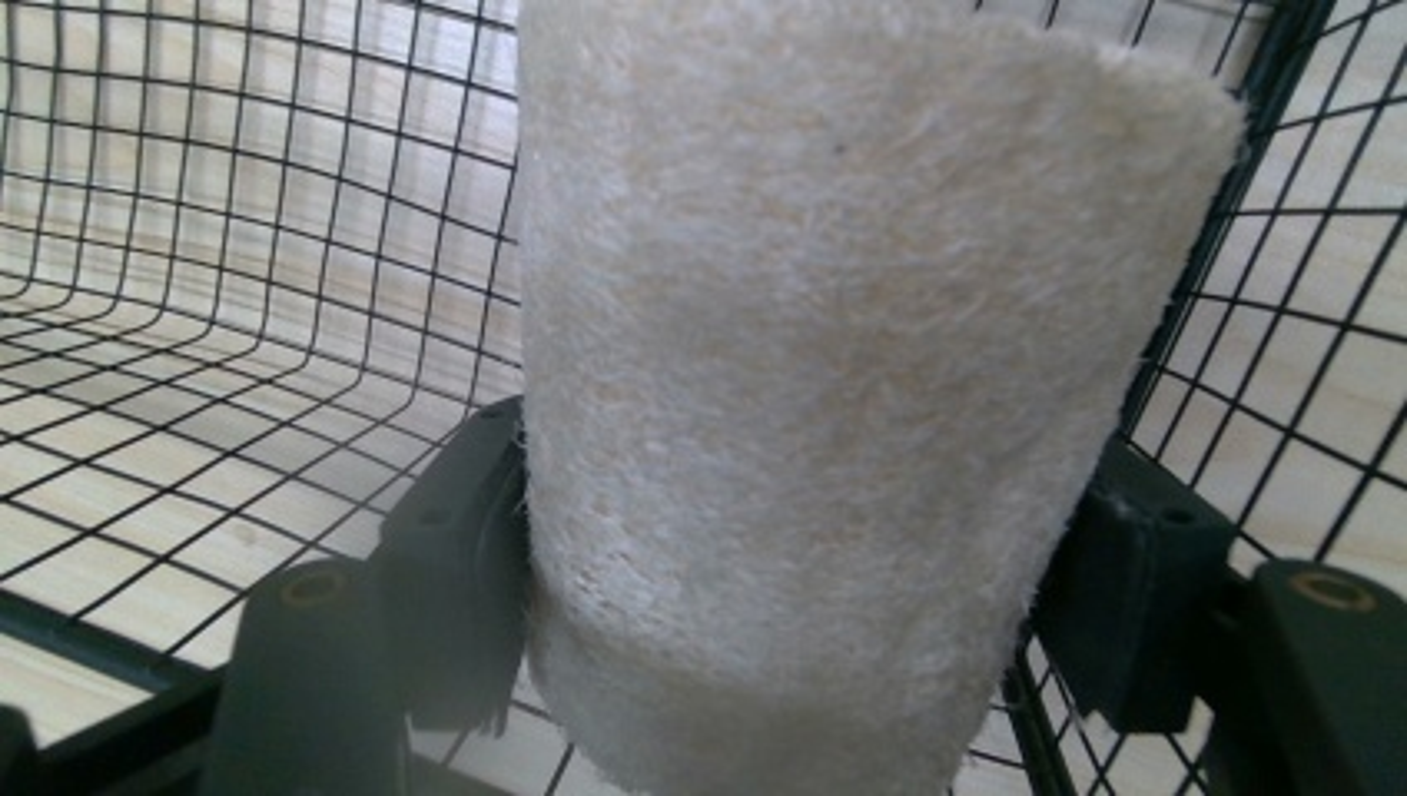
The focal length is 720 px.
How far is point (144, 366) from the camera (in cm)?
17.6
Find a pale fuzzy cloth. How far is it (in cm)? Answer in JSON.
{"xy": [867, 194], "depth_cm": 4.0}
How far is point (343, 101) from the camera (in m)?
0.15
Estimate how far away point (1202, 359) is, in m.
0.12
